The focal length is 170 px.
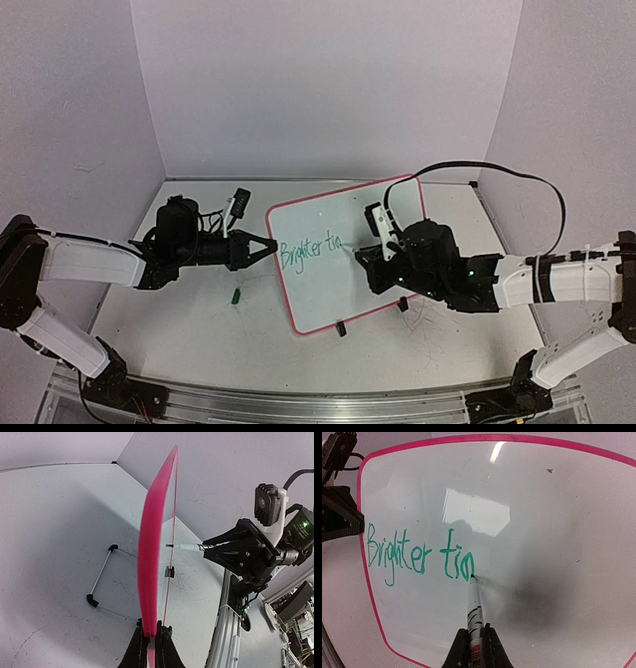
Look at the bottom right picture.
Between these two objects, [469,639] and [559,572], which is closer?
[469,639]

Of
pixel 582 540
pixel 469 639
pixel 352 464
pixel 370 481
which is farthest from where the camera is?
pixel 352 464

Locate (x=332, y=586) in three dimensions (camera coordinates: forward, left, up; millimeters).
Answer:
(328, 377, -95)

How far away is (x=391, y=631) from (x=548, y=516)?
23.2 cm

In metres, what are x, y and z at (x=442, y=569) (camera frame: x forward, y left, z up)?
(0.144, 0.028, -0.015)

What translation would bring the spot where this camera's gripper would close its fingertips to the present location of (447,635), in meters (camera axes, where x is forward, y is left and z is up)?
(0.073, 0.032, -0.040)

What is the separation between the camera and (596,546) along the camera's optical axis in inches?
4.09

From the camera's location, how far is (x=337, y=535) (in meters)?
0.152

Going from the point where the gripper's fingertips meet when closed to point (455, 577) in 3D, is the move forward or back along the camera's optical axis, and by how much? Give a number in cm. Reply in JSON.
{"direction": "forward", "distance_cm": 4.9}

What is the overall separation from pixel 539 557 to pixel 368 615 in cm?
33.8

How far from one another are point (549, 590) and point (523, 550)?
40 millimetres

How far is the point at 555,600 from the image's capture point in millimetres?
124

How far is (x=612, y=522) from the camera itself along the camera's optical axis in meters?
0.095

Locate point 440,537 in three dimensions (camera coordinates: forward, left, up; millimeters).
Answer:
(135, 28, 11)

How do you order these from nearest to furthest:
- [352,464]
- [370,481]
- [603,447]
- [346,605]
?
[370,481] → [346,605] → [603,447] → [352,464]

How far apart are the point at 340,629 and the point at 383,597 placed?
231 millimetres

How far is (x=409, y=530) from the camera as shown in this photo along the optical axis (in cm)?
14.1

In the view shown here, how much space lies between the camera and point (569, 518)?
10.4 cm

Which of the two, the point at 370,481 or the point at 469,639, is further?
the point at 370,481

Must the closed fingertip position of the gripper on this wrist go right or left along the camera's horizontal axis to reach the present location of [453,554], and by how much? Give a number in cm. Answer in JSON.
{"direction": "left", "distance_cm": 2.0}

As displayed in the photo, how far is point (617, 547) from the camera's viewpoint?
0.099 m

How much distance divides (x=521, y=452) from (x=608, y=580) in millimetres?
120

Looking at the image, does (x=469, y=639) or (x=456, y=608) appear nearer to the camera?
(x=469, y=639)

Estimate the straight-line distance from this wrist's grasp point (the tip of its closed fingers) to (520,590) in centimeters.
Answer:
5.3

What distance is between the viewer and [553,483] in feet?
0.330

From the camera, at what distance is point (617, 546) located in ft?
0.323
